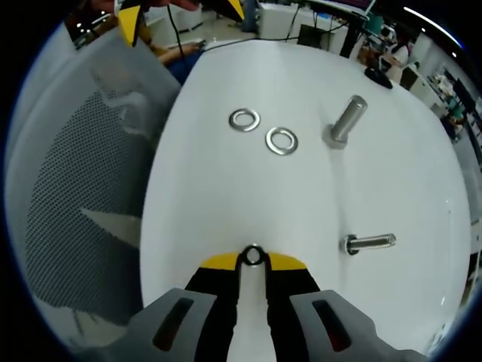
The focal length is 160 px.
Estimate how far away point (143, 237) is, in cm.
12.6
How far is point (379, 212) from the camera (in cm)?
13.4
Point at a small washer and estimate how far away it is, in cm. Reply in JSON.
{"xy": [239, 127], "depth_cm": 17.1}
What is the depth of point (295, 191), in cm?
14.4
